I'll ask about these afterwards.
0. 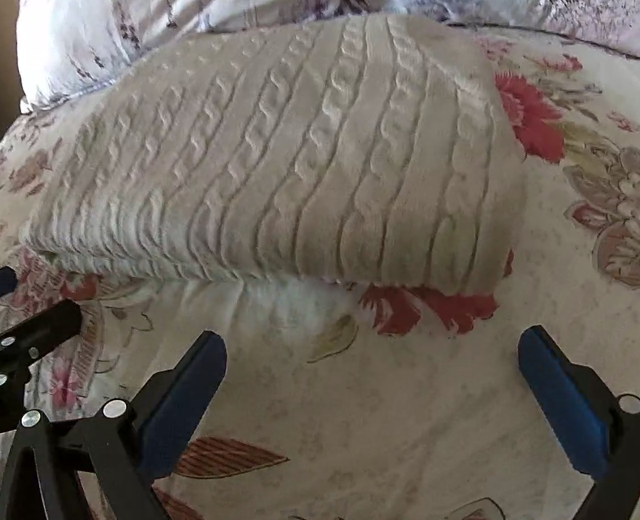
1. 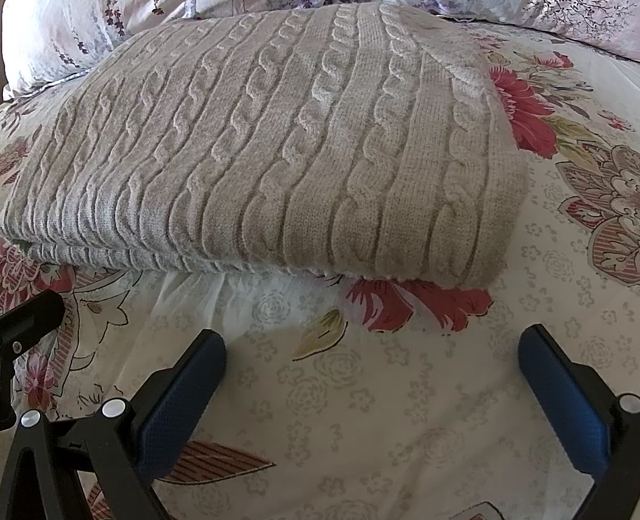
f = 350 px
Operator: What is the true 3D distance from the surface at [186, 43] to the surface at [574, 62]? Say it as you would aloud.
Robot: Twelve inches
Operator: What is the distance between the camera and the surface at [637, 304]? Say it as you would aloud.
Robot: Four inches
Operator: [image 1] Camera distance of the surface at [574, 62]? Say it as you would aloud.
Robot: Eight inches
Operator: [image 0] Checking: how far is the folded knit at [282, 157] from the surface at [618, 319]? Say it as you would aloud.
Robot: Six inches
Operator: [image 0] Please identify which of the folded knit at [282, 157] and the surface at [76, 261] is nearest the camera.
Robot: The folded knit at [282, 157]
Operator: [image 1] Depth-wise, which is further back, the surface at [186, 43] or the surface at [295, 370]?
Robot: The surface at [186, 43]
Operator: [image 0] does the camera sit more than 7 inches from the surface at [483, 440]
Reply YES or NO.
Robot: NO
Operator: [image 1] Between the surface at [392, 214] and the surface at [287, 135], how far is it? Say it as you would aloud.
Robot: Two inches
